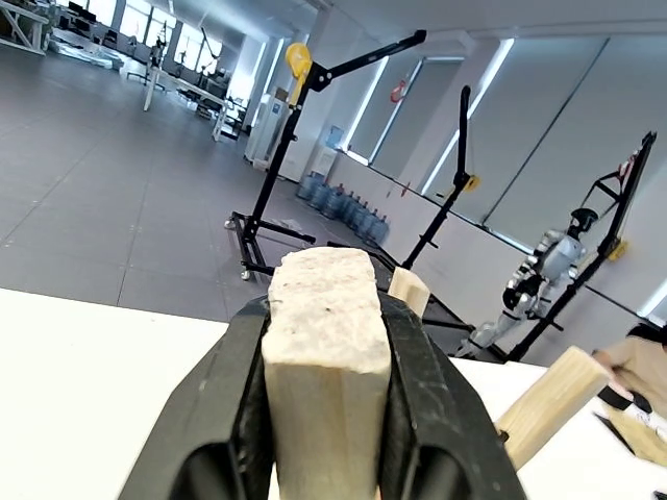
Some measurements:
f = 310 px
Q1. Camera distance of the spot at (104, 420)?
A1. 28.5 cm

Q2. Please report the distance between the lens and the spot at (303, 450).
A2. 6.6 cm

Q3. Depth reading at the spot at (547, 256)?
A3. 180.0 cm

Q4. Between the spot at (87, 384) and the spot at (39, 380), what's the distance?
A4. 3.8 cm

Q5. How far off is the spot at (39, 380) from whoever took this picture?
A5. 28.7 cm

